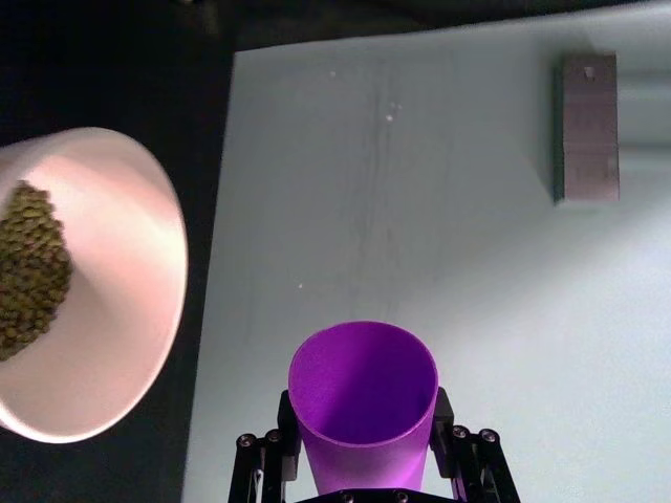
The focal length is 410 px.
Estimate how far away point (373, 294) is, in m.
0.72
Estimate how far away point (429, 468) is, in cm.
67.4
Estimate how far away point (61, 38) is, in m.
0.24
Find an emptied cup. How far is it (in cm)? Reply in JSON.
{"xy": [362, 403], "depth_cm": 16.7}
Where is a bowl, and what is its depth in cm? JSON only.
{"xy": [126, 284], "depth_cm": 24.2}
